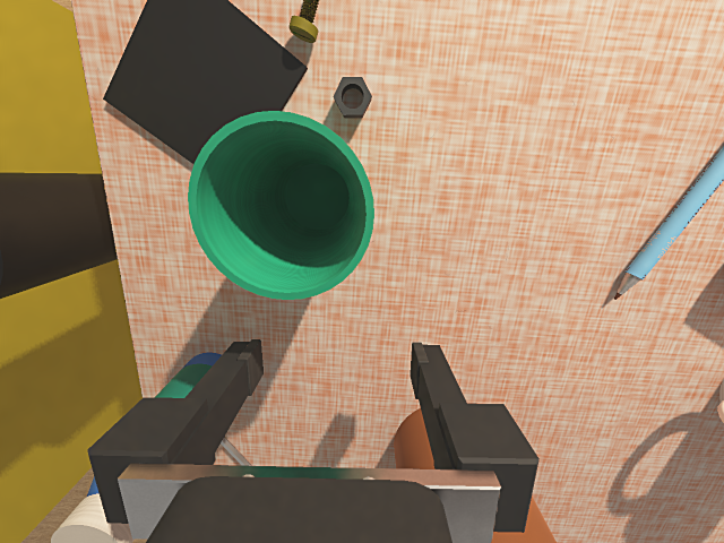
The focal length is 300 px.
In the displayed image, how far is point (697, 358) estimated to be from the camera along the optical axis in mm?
235

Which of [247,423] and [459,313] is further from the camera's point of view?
[247,423]

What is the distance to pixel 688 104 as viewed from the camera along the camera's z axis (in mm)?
183

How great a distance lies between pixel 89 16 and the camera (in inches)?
6.72

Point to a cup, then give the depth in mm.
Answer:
(281, 205), 189 mm

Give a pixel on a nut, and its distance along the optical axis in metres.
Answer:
[347, 86], 0.174 metres

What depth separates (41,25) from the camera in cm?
47.6

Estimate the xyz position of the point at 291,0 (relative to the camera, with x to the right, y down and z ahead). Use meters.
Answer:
(-0.039, -0.150, 0.168)

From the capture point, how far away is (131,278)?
0.217 meters

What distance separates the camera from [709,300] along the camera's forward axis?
0.220 meters

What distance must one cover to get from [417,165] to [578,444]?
271 mm

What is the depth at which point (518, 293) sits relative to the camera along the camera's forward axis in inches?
8.64

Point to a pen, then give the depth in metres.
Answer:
(674, 223), 0.195 metres

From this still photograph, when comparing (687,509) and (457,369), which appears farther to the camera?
(687,509)

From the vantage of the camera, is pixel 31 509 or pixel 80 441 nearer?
pixel 31 509

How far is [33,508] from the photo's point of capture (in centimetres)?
51.2

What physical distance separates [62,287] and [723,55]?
2.749 ft

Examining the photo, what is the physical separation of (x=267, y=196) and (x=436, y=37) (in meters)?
0.132

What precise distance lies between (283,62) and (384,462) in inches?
12.17

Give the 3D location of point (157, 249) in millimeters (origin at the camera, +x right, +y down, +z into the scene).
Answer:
(-142, -15, 211)

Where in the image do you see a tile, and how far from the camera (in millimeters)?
(199, 71), 175 millimeters
